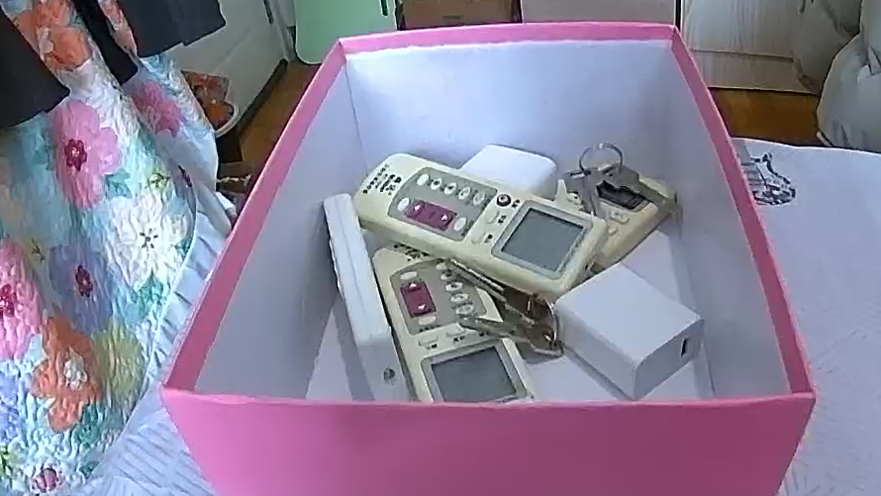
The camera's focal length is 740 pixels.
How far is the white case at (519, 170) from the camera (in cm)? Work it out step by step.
True size ≈ 5.6 cm
Edges: (470, 158), (557, 179)
Apparent size = √((557 − 470)² + (179 − 158)²) = 89 px
Depth = focal length × true size / apparent size = 740 × 5.6 / 89 = 46.6 cm
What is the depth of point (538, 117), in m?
0.440
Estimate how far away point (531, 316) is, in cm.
37.2
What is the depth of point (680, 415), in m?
0.203
